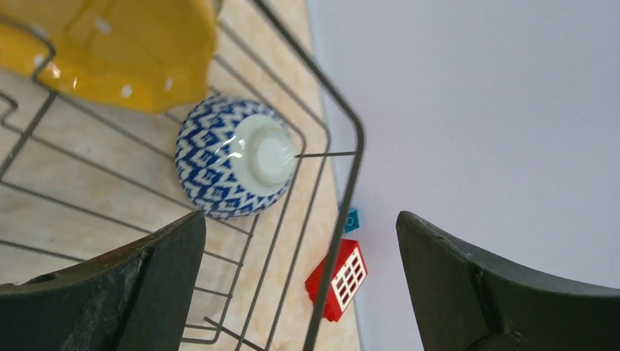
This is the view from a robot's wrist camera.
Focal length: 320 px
1. How far ahead of the fingertips, in the direction they point, is the yellow dotted plate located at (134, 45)?
A) 0.07 m B) 0.03 m C) 0.13 m D) 0.26 m
A
2. How far ahead of the fingertips, in the direction they point, is the dish rack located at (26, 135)?
A) 0.04 m B) 0.07 m
B
3. How far ahead of the fingertips, in the direction they point, is the patterned bowl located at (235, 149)?
A) 0.10 m B) 0.74 m C) 0.37 m D) 0.19 m
A
4. The dish rack on the left side of the tool?
A) Yes B) No
A
5. Measure the sideways offset of the yellow dotted plate from the jaws.
A) left by 0.08 m B) right by 0.08 m
A
6. The patterned bowl: left or right of the hand?
A) left B) right
A
